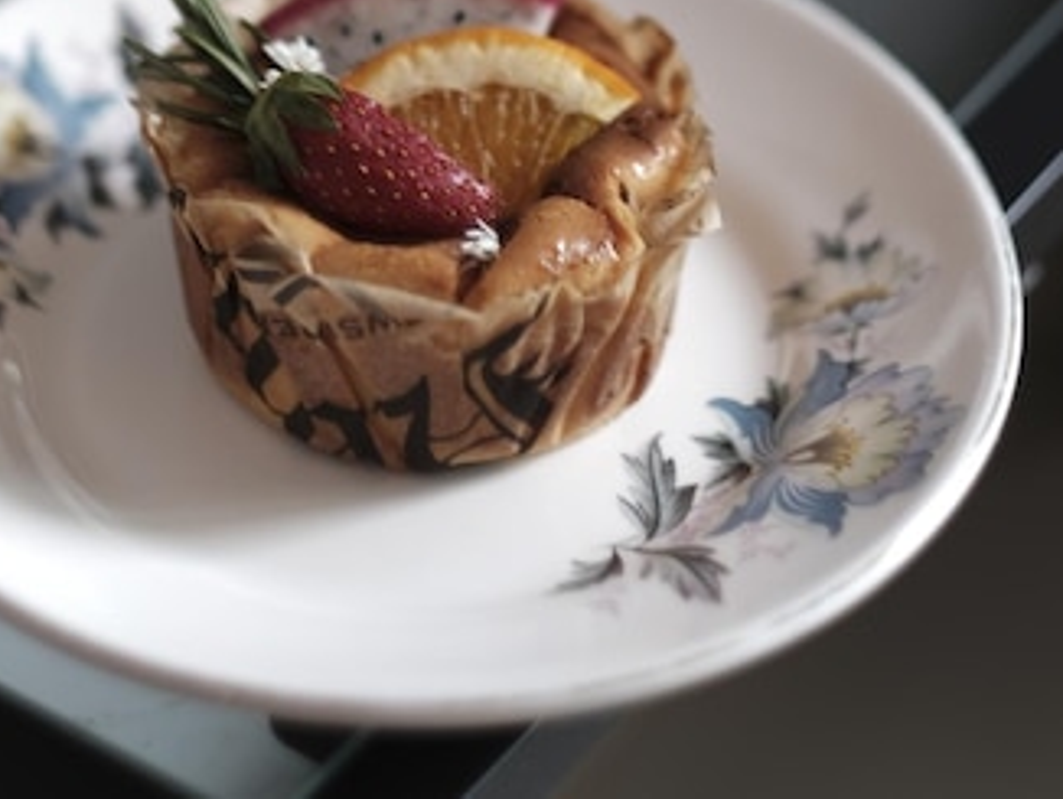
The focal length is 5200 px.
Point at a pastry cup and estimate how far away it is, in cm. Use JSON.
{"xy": [454, 298], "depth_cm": 69.9}
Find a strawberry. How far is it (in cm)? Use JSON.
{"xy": [308, 125], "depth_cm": 71.1}
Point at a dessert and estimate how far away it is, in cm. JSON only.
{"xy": [425, 200], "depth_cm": 70.7}
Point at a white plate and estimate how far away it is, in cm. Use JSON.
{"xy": [347, 562], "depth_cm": 70.5}
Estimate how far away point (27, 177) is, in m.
0.767
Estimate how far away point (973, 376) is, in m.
0.715
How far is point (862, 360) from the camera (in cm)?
73.0
